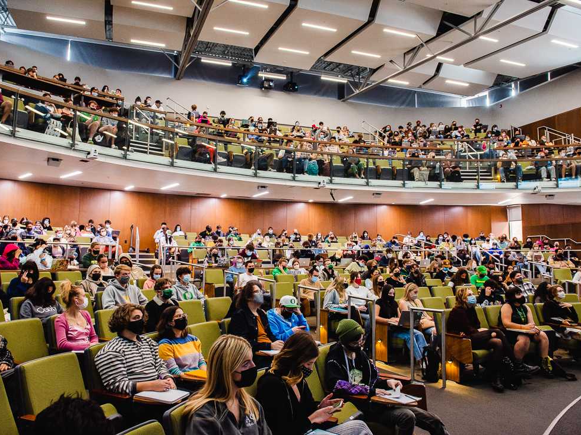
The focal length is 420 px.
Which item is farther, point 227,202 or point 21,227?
point 227,202

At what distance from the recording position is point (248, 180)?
12.4 metres

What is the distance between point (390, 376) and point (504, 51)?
56.4 ft

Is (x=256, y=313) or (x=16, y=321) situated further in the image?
(x=256, y=313)

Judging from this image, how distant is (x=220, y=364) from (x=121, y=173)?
34.1 feet

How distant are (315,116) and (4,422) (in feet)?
65.0

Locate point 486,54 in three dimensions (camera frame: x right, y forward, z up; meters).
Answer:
(7.68, 16.84, 6.38)

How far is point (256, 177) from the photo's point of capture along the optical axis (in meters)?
12.5

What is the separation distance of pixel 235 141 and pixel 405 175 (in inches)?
239

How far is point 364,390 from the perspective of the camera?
2976 millimetres

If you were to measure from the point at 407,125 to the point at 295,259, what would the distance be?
533 inches

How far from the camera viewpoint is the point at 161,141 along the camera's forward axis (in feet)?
35.3

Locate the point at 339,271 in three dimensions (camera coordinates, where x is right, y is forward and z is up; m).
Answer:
(1.13, 9.84, -1.24)

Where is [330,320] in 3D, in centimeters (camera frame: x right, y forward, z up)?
(56, 598, -145)

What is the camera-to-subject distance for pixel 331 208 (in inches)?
716

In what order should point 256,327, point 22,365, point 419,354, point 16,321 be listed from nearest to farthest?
point 22,365
point 16,321
point 256,327
point 419,354

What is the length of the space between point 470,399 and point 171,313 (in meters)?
3.35

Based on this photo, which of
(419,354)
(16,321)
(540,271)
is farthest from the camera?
(540,271)

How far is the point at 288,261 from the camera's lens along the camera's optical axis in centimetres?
1046

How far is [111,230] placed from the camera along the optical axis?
38.4 feet

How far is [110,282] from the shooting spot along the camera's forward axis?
4.77 m

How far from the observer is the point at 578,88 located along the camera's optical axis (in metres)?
19.4

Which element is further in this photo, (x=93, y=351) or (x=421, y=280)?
(x=421, y=280)
